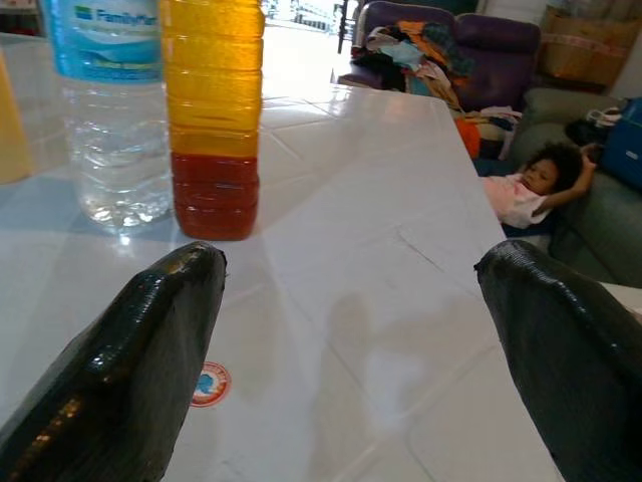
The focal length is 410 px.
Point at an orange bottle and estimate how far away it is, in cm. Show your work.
Location: (212, 111)
Edges: (169, 120), (258, 120)
Span in the image = 258 - 169 = 89 px
Physical span: about 5.1 cm
Depth = focal length * physical span / span in the image = 410 * 5.1 / 89 = 23.5 cm
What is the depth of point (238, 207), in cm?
26.6
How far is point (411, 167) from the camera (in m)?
0.45
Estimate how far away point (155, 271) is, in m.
0.08
